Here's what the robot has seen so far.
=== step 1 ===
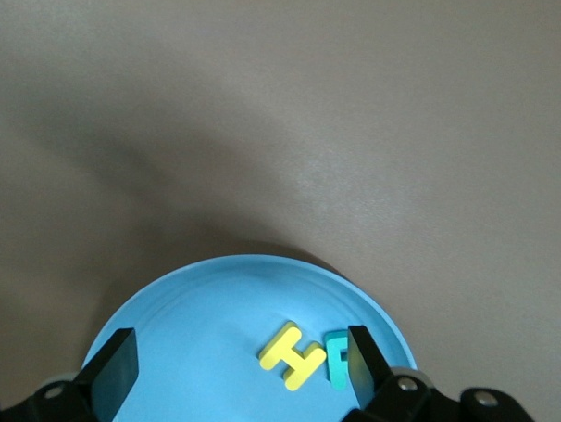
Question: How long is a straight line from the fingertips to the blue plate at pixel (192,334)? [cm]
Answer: 6.4 cm.

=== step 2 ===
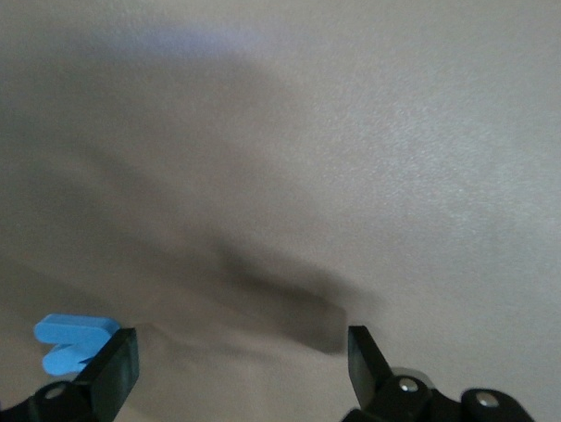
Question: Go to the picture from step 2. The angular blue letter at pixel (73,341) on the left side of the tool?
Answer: Yes.

